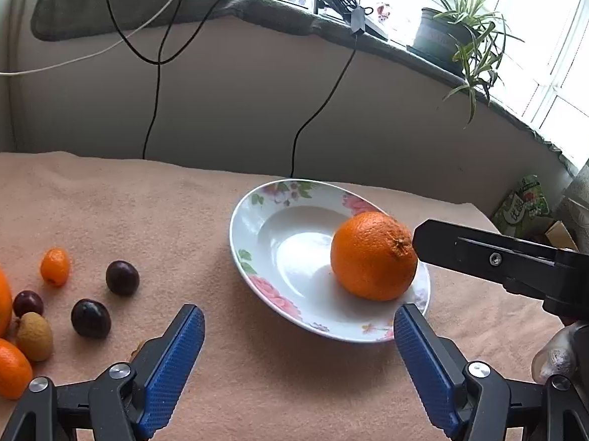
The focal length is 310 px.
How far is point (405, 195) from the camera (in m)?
0.43
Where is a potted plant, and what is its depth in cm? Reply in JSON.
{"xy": [456, 29], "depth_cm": 42.4}
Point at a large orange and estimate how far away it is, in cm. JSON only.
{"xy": [373, 256], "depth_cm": 22.7}
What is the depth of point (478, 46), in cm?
40.0
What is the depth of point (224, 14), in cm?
32.3
